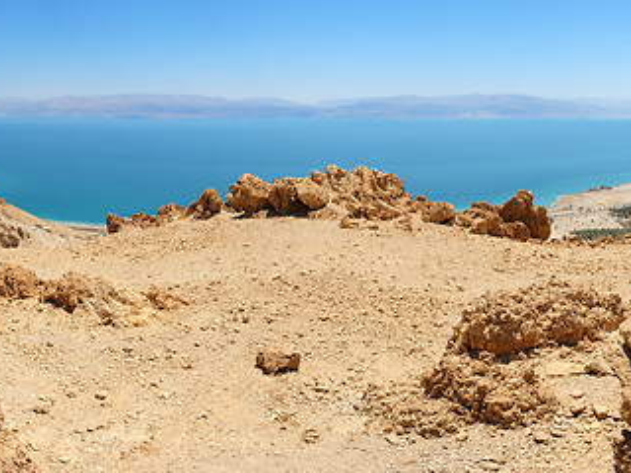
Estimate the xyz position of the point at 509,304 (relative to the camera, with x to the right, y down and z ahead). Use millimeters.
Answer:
(2389, 837, 9221)

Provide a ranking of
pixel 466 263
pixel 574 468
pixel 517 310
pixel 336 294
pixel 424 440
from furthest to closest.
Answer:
1. pixel 466 263
2. pixel 336 294
3. pixel 517 310
4. pixel 424 440
5. pixel 574 468

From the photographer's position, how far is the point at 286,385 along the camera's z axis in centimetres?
938

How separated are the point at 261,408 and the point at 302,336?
7.81 feet

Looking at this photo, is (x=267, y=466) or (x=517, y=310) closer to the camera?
(x=267, y=466)

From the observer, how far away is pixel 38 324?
10649mm

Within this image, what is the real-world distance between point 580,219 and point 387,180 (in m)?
44.6

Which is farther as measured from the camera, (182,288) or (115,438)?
(182,288)

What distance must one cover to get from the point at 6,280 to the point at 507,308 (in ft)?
24.7

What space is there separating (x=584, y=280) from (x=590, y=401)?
19.5 feet

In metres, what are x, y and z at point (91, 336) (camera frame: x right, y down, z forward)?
(-3.10, 1.38, 10.50)

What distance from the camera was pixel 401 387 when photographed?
8.78 metres

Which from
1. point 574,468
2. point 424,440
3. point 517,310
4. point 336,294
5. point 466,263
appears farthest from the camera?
point 466,263

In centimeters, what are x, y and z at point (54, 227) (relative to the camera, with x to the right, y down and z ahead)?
(-1414, -48, 4101)

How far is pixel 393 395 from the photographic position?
8.64m

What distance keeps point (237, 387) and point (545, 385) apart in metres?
3.68

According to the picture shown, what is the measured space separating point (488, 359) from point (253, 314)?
4265 millimetres

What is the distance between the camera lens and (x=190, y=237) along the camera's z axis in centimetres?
1791

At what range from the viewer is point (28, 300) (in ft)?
37.2

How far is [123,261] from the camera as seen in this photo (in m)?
16.4

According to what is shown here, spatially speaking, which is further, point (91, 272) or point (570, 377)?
point (91, 272)

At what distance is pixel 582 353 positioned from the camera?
8.94 metres

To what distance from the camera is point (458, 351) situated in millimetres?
9387
